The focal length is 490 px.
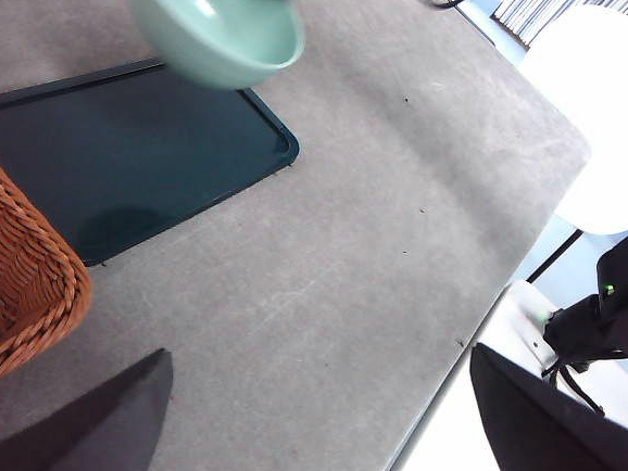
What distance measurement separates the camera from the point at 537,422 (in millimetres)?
89

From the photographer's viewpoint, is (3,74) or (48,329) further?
(3,74)

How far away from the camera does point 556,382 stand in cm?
50.9

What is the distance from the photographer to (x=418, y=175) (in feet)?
2.000

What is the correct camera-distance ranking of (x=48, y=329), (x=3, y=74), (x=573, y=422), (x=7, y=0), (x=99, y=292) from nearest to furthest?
(x=573, y=422) → (x=48, y=329) → (x=99, y=292) → (x=3, y=74) → (x=7, y=0)

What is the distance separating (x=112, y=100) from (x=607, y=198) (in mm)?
1090

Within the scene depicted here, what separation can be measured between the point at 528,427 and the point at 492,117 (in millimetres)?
764

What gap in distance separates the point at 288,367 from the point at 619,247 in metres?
0.338

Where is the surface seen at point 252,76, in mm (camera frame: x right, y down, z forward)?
(-40, -103, 323)

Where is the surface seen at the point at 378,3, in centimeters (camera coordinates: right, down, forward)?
(10.7, -38.3, 82.0)

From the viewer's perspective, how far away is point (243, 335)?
1.272ft

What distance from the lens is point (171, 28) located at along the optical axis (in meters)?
0.291

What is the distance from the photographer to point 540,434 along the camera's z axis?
8.8 centimetres

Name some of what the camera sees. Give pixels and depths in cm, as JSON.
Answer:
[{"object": "basket", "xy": [11, 275], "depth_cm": 30.8}, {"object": "tray", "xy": [130, 166], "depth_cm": 42.5}]

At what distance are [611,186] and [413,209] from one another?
2.548 feet

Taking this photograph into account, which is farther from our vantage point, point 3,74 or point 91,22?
point 91,22

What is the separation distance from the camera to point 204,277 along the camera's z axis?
0.400m

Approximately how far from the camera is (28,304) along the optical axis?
30.8 cm
